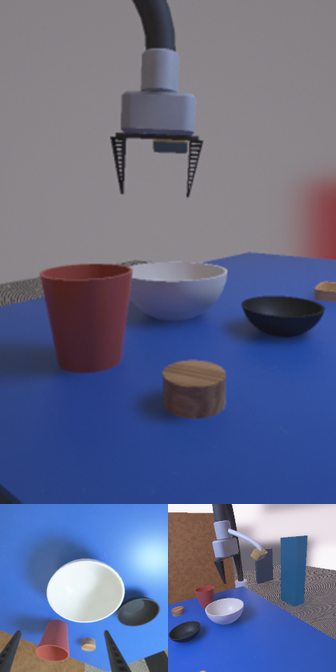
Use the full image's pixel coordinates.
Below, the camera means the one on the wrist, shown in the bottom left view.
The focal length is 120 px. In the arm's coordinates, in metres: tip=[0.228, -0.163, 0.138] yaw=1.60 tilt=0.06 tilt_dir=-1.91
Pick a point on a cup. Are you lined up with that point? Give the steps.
Cup: pixel (55, 638)
Where the gripper would land: (71, 569)
Error right in the picture ≈ -0.038 m
Error up in the picture ≈ -0.158 m
Picture right, in the arm's axes = (cos(yaw), sin(yaw)) = (cos(1.60), sin(1.60)) = (-0.029, 1.000)
Picture up, in the arm's axes = (-sin(yaw), cos(yaw)) = (-1.000, -0.029)
Move = error right * picture right + error up * picture up = -0.038 * (-0.029, 1.000) + (-0.158) * (-1.000, -0.029) = (0.159, -0.033) m
New position = tip + move = (0.228, -0.163) + (0.159, -0.033) = (0.387, -0.196) m
Distance to move = sqrt(0.159^2 + (-0.033)^2) = 0.162 m
Lined up (within 0.02 m)? 0.162 >= 0.02, so no
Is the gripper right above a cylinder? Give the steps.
Cylinder: pixel (88, 644)
Where the gripper would land: (71, 569)
Error right in the picture ≈ 0.056 m
Error up in the picture ≈ -0.256 m
Picture right, in the arm's axes = (cos(yaw), sin(yaw)) = (cos(1.60), sin(1.60)) = (-0.029, 1.000)
Picture up, in the arm's axes = (-sin(yaw), cos(yaw)) = (-1.000, -0.029)
Move = error right * picture right + error up * picture up = 0.056 * (-0.029, 1.000) + (-0.256) * (-1.000, -0.029) = (0.254, 0.063) m
New position = tip + move = (0.228, -0.163) + (0.254, 0.063) = (0.482, -0.100) m
Distance to move = sqrt(0.254^2 + 0.063^2) = 0.262 m
Lined up (within 0.02 m)? 0.262 >= 0.02, so no
